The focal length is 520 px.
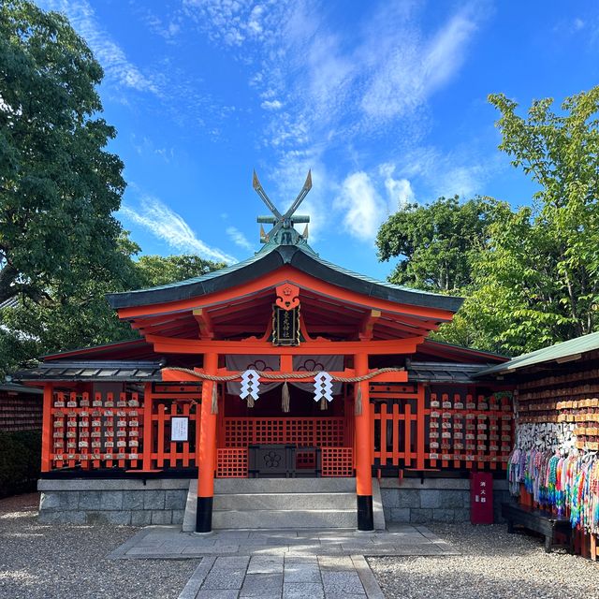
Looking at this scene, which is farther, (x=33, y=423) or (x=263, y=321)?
(x=33, y=423)

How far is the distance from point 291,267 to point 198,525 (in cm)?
442

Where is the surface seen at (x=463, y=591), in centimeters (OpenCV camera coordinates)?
(182, 324, 577)

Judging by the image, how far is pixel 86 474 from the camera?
30.6ft

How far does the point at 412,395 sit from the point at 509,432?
1965mm

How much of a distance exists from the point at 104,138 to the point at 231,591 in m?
13.2

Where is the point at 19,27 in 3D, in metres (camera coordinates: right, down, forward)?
(-7.20, -6.98, 13.38)

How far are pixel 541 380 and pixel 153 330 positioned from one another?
652cm

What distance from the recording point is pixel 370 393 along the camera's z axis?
969cm

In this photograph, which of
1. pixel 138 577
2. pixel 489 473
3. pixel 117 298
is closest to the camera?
pixel 138 577

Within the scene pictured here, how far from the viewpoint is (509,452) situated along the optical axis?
9727mm

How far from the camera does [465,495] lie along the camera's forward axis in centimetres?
956

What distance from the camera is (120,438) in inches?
374

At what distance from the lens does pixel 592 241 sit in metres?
12.3

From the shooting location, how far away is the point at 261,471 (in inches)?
408

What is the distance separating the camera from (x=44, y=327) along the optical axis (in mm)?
14672

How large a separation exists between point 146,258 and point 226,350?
19834 mm

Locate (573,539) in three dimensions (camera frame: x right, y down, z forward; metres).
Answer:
(3.85, 3.37, 7.32)

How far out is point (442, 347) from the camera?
10.7 m

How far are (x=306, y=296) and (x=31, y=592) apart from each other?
531 cm

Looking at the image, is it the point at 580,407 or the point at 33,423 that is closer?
the point at 580,407

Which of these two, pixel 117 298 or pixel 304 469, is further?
pixel 304 469

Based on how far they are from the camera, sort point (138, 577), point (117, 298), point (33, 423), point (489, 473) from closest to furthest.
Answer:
point (138, 577) → point (117, 298) → point (489, 473) → point (33, 423)
